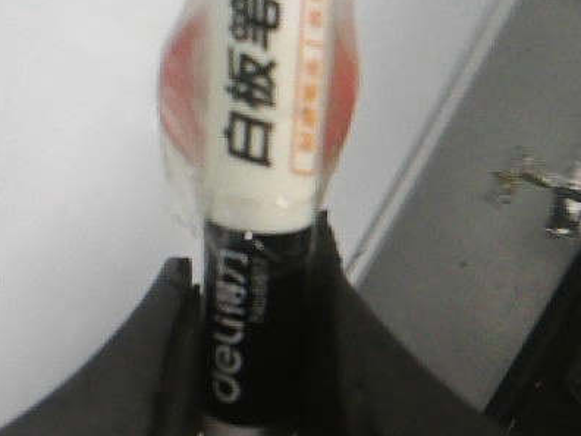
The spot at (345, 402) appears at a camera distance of 86 millimetres.
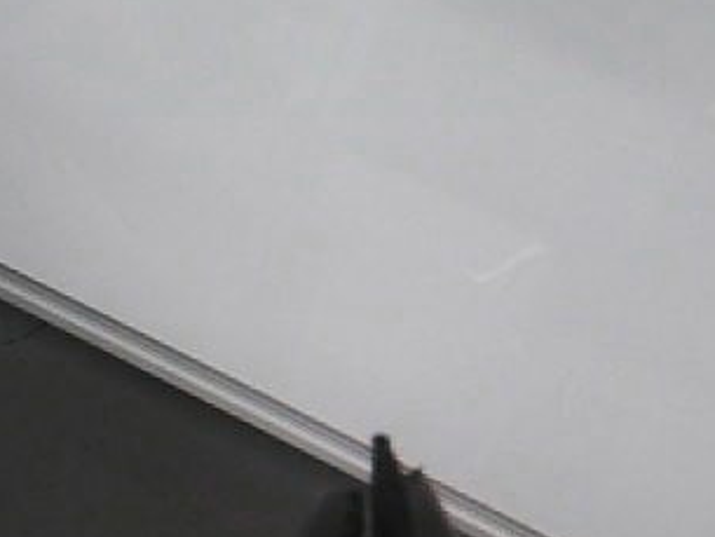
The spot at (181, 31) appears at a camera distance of 428 millimetres.
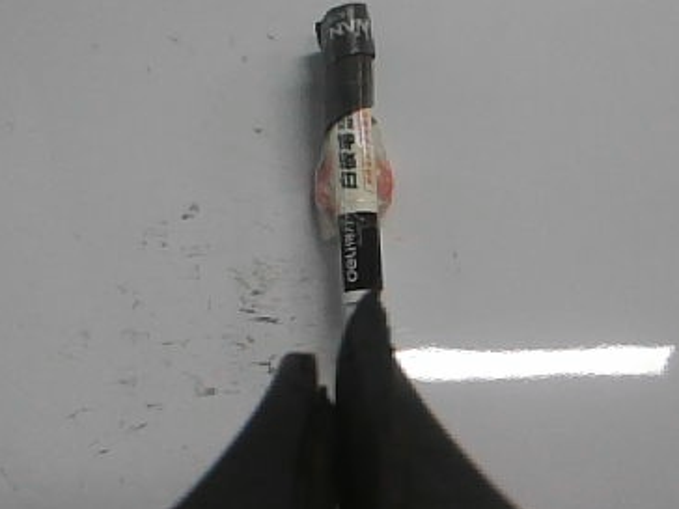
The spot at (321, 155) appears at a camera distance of 343 millimetres.
